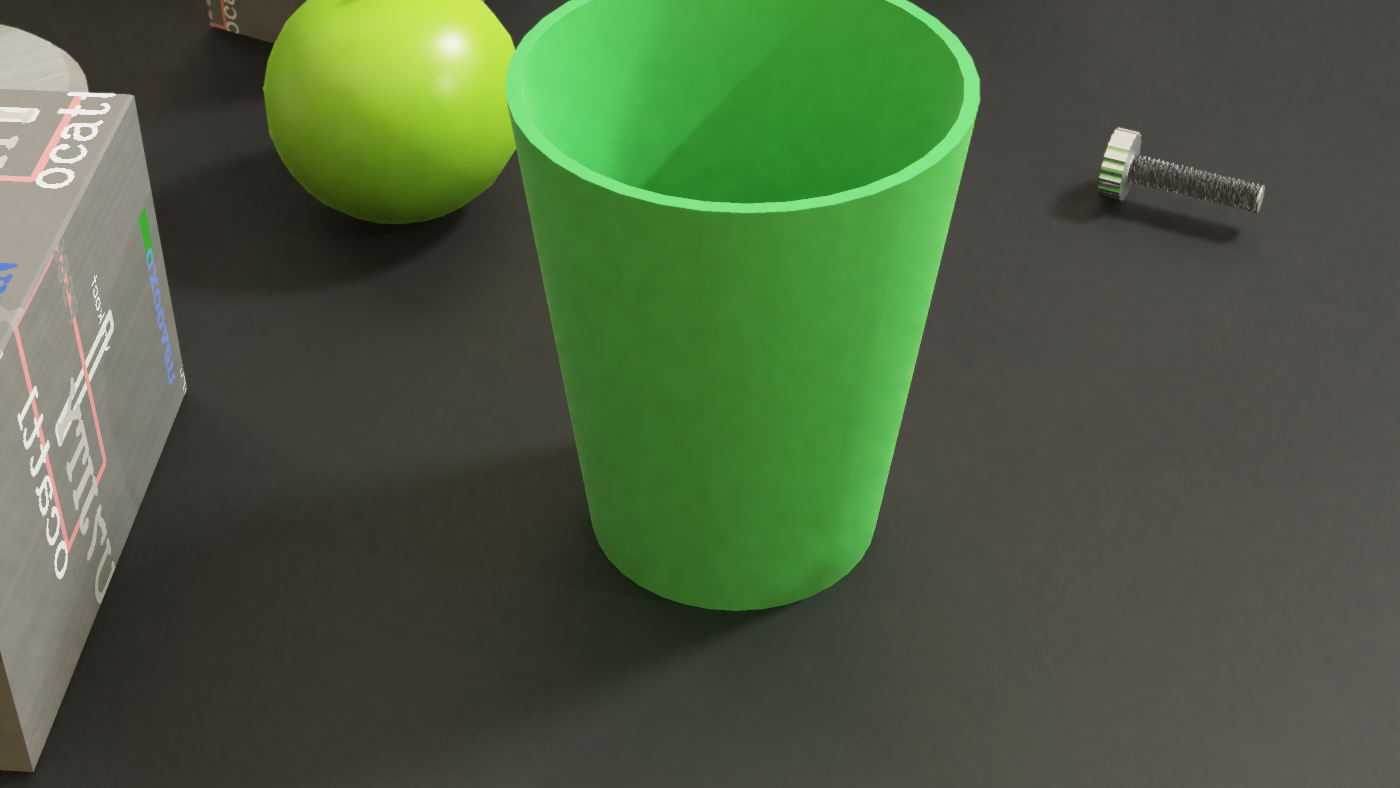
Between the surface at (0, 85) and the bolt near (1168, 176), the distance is 30.6cm.
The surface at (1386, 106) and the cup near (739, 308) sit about 30.2cm from each other.
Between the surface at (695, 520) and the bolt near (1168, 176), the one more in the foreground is the surface at (695, 520).
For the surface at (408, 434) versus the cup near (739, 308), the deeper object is the surface at (408, 434).
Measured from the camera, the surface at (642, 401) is 43.9cm away.
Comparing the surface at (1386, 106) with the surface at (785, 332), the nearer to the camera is the surface at (785, 332).
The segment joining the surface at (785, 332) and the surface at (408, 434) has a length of 13.6cm.
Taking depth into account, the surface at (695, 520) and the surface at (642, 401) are 3.3cm apart.
